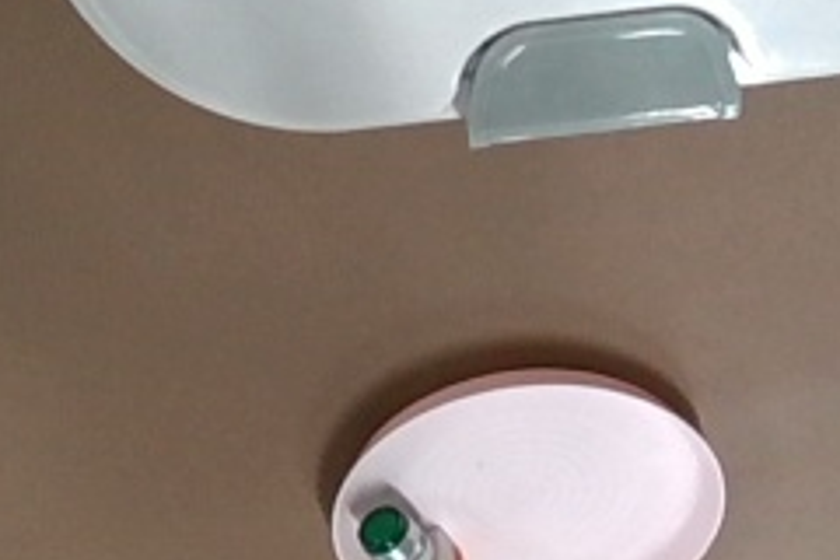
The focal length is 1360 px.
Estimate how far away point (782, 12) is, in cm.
30.5
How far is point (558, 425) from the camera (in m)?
0.597
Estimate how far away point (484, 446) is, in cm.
60.4
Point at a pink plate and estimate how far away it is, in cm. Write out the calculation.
Location: (575, 491)
Opposite edges: (337, 505), (722, 505)
Apparent size = 722 − 337 = 385 px
Actual size ≈ 17.9 cm
Depth = focal length × actual size / apparent size = 1360 × 17.9 / 385 = 63.2 cm
